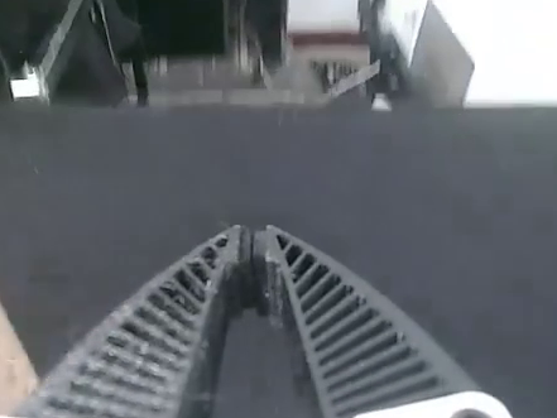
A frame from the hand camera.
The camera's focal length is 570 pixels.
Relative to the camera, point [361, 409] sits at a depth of 8.7 centimetres.
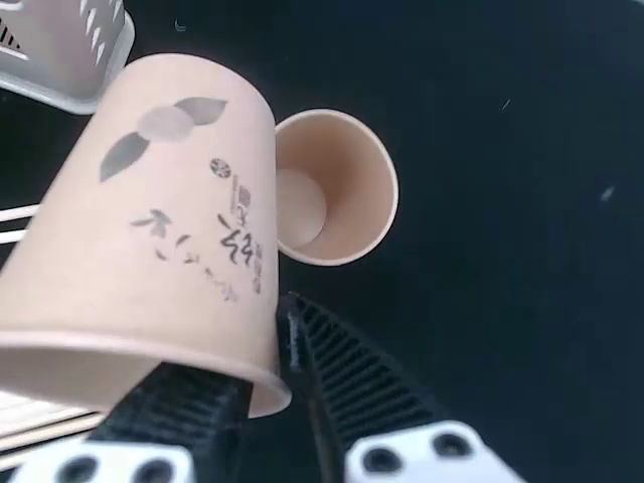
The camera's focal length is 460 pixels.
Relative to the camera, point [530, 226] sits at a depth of 36.2 centimetres.
